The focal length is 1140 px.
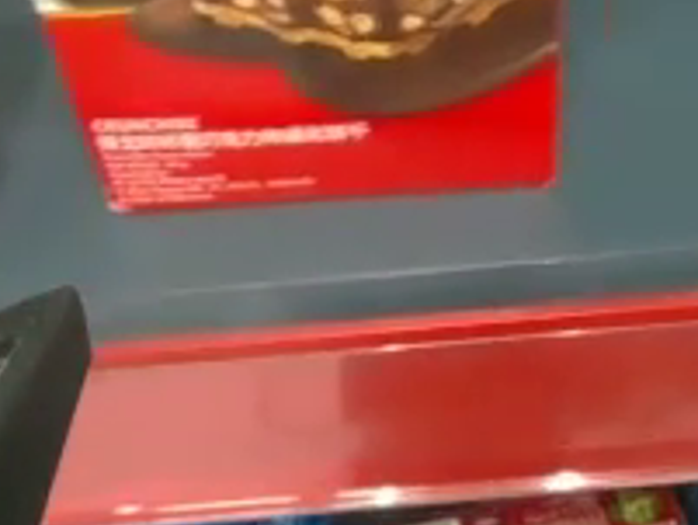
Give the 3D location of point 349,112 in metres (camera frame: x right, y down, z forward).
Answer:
(0.000, -0.025, 0.199)

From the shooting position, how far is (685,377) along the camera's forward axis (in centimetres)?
19.9

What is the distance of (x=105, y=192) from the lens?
0.748 feet

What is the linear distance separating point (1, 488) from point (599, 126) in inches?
5.98

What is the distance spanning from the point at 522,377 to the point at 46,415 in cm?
10.2

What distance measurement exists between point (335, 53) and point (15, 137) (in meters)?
0.09

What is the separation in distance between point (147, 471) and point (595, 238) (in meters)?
0.09

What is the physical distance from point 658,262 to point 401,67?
0.06 meters

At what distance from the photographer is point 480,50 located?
19.2 centimetres

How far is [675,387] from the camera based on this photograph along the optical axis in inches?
7.85

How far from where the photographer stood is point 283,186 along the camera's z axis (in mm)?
210

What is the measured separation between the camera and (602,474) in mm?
207

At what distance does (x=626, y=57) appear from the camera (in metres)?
0.24

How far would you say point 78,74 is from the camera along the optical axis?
0.629 feet

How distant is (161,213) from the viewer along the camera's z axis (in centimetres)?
21.9

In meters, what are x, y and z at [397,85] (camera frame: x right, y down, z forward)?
(0.009, -0.029, 0.196)

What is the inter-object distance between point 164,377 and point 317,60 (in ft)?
0.20

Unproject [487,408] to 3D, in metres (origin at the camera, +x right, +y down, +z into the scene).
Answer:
(0.025, 0.027, 0.202)
